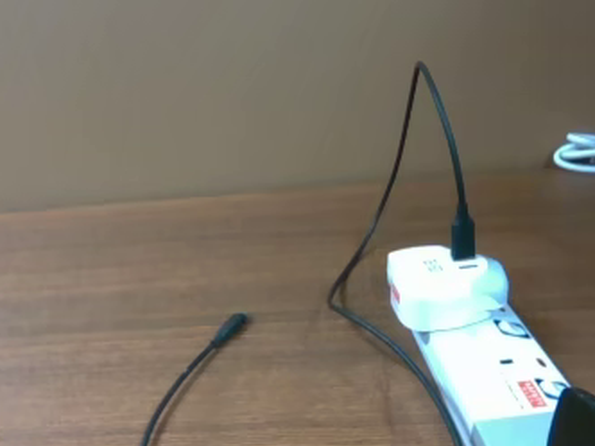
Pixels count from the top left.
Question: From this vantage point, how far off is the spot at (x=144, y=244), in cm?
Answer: ~53.4 centimeters.

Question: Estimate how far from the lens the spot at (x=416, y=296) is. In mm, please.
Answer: ~351 millimeters.

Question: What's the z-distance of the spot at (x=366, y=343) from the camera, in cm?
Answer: ~39.2 centimeters.

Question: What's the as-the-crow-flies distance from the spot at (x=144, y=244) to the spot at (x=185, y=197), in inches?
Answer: ~4.1 inches.

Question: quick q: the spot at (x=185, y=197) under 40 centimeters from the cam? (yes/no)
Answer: No.

